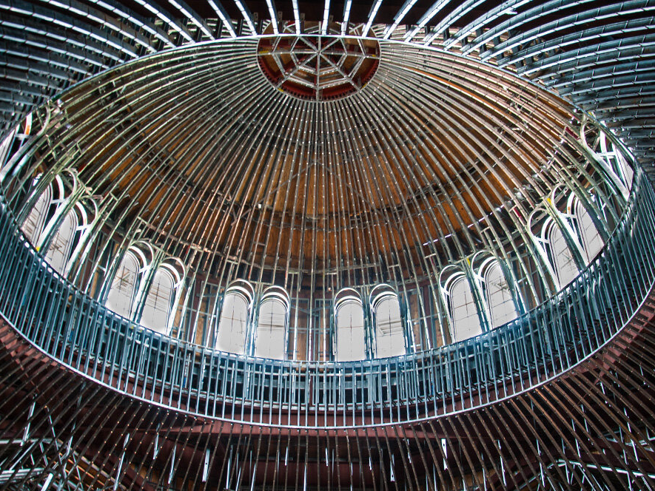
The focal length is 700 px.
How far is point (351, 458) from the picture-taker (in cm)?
1959

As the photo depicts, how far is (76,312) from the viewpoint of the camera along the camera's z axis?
17.0m

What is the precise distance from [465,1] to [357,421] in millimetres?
10946

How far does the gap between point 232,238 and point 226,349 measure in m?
3.39

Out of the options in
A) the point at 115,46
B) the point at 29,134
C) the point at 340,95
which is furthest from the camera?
the point at 340,95

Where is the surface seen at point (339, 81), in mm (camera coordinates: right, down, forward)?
(320, -4432, 18989)

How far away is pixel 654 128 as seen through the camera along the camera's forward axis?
11821 mm

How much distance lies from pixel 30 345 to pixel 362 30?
9552 mm

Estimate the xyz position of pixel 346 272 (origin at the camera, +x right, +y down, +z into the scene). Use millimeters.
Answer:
(598, 874, 22710)

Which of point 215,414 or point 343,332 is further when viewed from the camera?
point 343,332

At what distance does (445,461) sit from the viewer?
16.9 metres

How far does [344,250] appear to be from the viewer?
892 inches

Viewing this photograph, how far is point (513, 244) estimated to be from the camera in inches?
773

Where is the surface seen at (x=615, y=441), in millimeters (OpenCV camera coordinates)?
(6701, 4574, 16412)

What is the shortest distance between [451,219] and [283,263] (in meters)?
5.56

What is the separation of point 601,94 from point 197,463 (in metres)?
14.2

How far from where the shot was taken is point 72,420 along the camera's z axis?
54.0ft

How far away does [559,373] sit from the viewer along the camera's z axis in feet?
51.6

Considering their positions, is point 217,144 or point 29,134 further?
point 217,144

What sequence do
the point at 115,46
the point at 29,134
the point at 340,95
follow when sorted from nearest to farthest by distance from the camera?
the point at 115,46 → the point at 29,134 → the point at 340,95

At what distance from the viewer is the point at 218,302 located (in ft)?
69.4

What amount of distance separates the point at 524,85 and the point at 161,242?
1136 centimetres

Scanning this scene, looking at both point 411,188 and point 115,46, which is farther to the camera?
point 411,188
